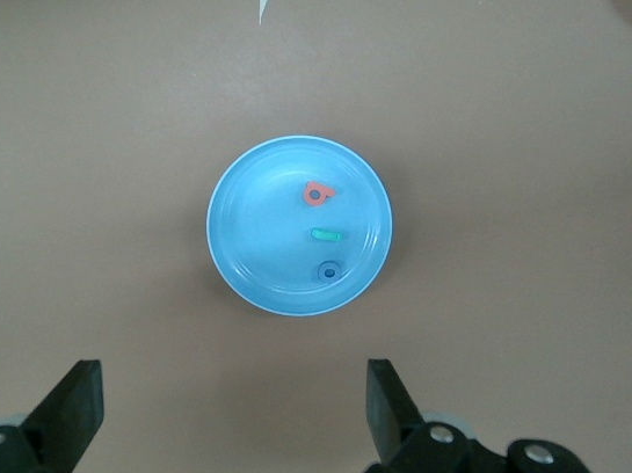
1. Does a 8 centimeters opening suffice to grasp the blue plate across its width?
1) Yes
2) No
2
